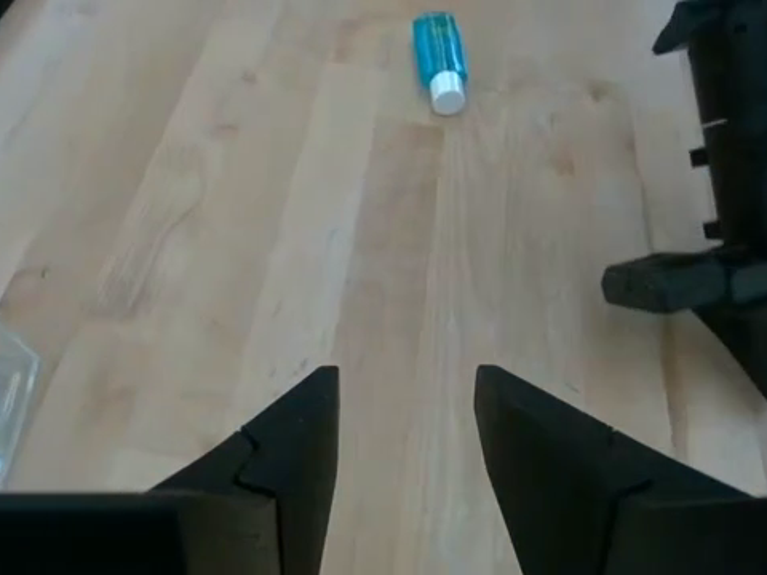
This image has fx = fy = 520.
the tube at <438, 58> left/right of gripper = right
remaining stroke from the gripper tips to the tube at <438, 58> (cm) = 31.1
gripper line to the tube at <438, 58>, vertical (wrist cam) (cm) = up: 8.7
